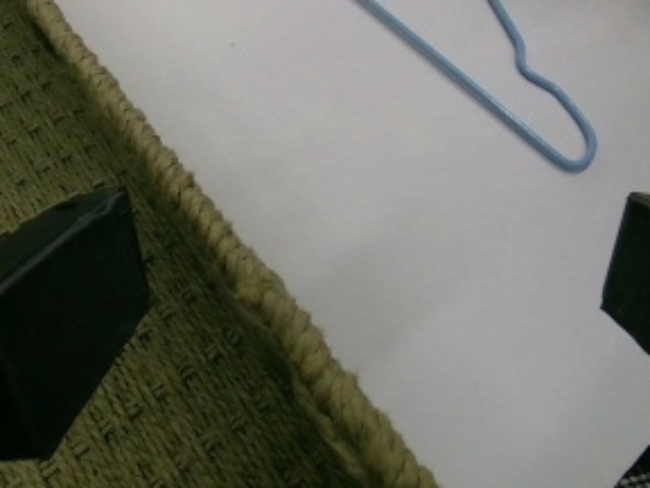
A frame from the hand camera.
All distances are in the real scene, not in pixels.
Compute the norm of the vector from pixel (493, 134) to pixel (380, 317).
About 12.0 cm
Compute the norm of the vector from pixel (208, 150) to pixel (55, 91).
About 9.0 cm
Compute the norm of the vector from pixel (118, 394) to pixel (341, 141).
About 15.3 cm
